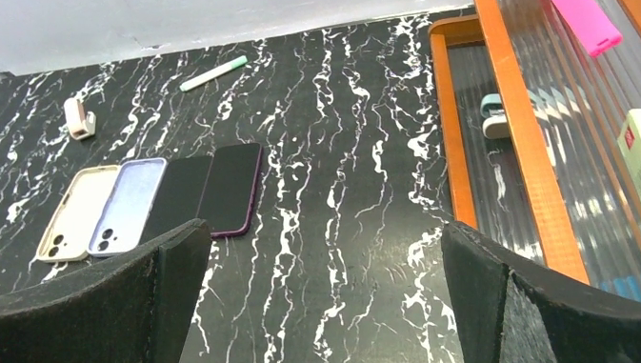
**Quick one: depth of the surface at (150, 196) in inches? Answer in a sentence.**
Its depth is about 22.9 inches.

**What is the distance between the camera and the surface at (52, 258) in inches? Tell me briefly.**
About 22.2 inches.

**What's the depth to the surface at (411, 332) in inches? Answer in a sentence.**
The depth is 15.4 inches.

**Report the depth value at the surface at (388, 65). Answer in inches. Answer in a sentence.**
I'd estimate 24.7 inches.

